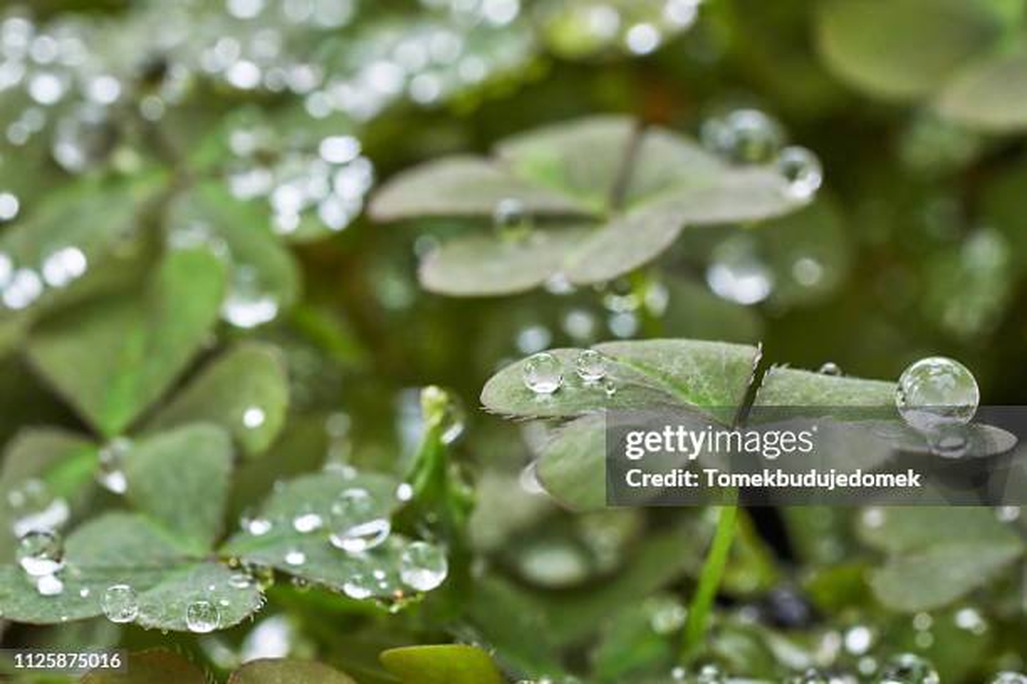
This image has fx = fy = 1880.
- For this image, determine the depth of the transparent water bead @ [937, 394]. A rough figure will do. Use a full sentence.
- In camera coordinates, the transparent water bead @ [937, 394] has a depth of 0.06 metres.
